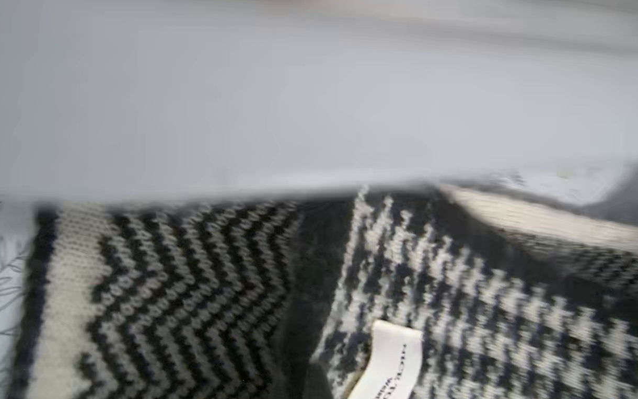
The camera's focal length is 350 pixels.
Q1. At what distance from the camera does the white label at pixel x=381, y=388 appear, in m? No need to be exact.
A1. About 0.15 m from the camera.

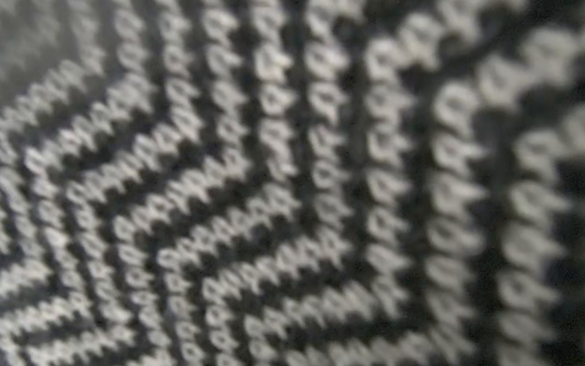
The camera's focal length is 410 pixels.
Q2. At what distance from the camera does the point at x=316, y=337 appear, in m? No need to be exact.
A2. About 0.07 m from the camera.

